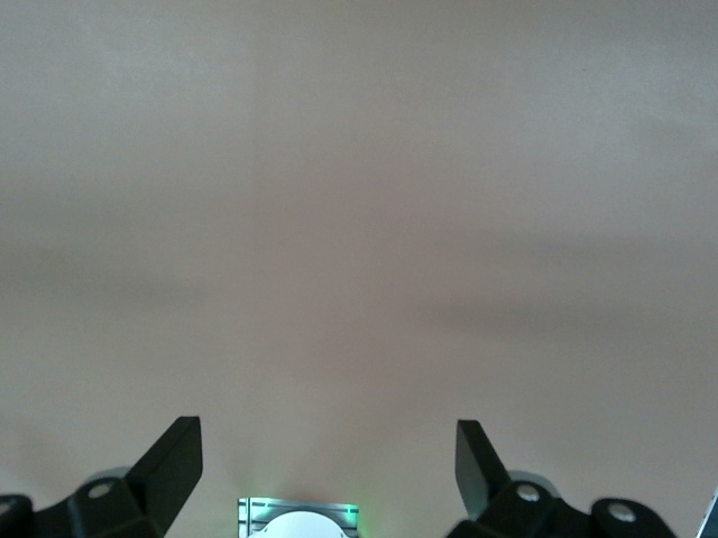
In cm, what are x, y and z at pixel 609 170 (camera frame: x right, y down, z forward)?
(31.1, -12.5, 54.0)

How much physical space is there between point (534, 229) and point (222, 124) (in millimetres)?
413

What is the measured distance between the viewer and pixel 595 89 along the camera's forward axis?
511 millimetres

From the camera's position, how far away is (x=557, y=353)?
0.618 meters

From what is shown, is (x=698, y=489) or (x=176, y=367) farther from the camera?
(x=698, y=489)

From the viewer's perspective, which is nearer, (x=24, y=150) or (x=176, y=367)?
(x=24, y=150)

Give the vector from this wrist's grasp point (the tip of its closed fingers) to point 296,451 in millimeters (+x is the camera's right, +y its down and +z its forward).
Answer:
(-90, 219, 504)

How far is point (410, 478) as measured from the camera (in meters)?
0.684

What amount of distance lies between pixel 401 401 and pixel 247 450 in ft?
0.820

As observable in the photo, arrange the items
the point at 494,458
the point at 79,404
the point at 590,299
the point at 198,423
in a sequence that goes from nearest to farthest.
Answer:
the point at 494,458 < the point at 198,423 < the point at 590,299 < the point at 79,404

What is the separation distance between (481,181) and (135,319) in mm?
502

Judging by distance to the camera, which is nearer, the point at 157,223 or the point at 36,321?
the point at 157,223

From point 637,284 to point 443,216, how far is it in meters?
0.286

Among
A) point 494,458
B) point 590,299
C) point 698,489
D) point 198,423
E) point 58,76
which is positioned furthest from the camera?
point 698,489

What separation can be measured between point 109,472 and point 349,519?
1.279 ft

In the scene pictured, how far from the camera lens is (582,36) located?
494 millimetres

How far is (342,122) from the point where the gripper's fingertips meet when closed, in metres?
0.429

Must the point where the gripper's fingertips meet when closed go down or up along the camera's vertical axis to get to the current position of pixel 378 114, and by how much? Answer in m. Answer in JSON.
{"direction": "up", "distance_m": 0.247}

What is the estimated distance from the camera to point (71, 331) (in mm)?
604

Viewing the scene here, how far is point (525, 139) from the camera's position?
52.8 cm

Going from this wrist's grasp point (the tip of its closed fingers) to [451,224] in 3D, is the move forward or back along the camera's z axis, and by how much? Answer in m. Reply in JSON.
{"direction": "forward", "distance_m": 0.396}

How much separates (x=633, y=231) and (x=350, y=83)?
0.409 meters

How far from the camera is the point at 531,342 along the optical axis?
612mm

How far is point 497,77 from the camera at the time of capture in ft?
1.663

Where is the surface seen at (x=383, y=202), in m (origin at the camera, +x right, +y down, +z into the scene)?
(0.027, -0.087, 0.551)

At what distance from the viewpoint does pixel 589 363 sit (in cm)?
62.3

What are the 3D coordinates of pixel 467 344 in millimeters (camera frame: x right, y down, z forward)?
(149, 104, 613)
